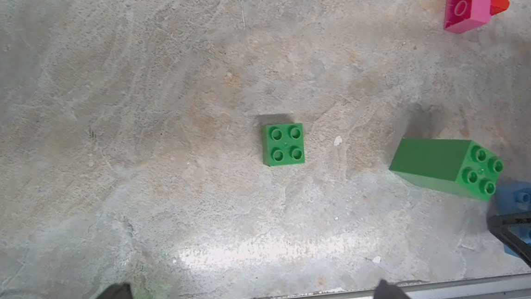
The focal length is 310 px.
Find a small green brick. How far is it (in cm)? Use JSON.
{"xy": [283, 136], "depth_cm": 25.3}
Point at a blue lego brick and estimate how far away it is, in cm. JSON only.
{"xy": [518, 197], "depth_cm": 30.3}
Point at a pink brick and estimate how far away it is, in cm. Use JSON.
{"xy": [468, 4], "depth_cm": 28.7}
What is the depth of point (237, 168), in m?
0.263
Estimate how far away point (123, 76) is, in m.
0.248
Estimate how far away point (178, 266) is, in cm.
25.2
